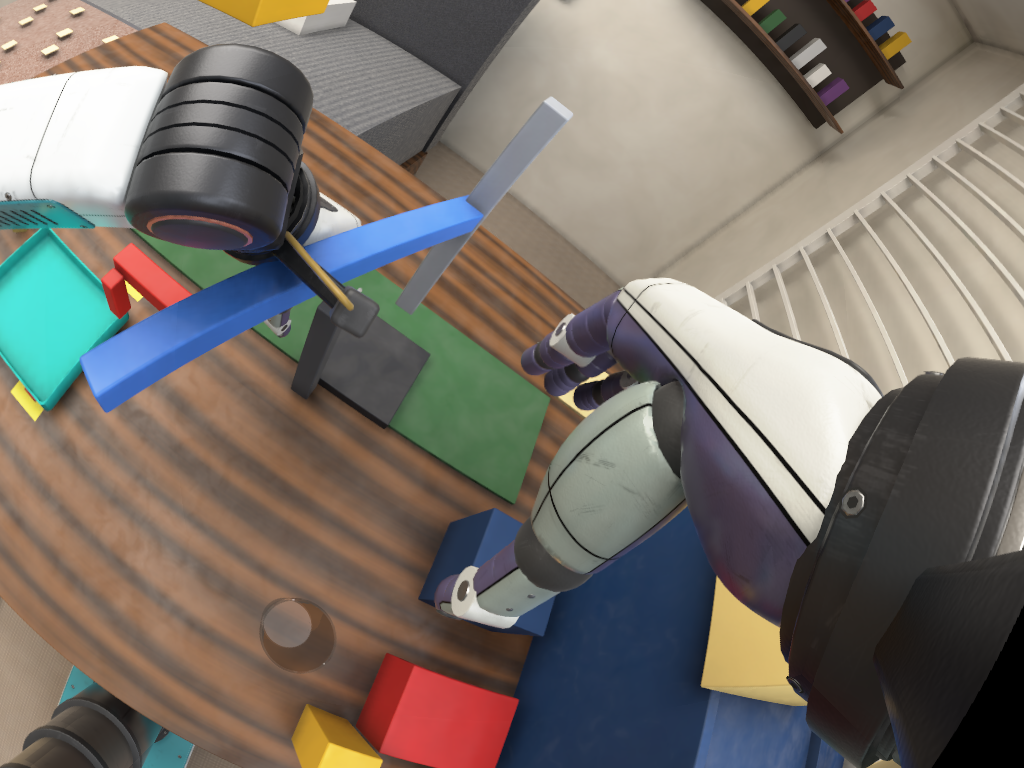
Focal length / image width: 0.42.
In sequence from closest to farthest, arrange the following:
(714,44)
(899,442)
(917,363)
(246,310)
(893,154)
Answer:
(899,442)
(246,310)
(917,363)
(893,154)
(714,44)

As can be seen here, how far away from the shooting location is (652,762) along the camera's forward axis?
10.26 inches

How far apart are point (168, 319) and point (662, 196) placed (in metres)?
2.366

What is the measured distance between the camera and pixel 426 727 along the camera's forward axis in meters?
0.313

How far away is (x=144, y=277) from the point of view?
231 mm

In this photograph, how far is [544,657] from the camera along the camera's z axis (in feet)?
1.536

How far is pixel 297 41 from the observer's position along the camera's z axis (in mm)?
1081

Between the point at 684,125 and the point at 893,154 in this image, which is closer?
the point at 893,154

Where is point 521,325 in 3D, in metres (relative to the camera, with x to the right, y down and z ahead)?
(0.017, -0.103, 0.754)

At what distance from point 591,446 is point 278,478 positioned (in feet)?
1.470

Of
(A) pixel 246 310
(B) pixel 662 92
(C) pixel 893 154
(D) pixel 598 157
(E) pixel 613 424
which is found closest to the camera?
(E) pixel 613 424

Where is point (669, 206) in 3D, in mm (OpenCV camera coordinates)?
(860, -970, 2103)

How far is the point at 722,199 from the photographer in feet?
6.430

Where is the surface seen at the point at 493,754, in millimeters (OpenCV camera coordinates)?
(-19, 385, 329)

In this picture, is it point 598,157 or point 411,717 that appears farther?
point 598,157

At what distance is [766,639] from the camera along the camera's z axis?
25.1cm

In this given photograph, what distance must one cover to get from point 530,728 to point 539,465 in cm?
38.0

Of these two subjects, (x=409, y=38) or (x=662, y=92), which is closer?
(x=409, y=38)

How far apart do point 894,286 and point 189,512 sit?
1.660m

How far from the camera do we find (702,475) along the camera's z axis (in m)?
0.065

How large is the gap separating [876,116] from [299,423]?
2553 mm

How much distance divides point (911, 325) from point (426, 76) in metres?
1.909

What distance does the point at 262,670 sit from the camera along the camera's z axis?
1.054ft
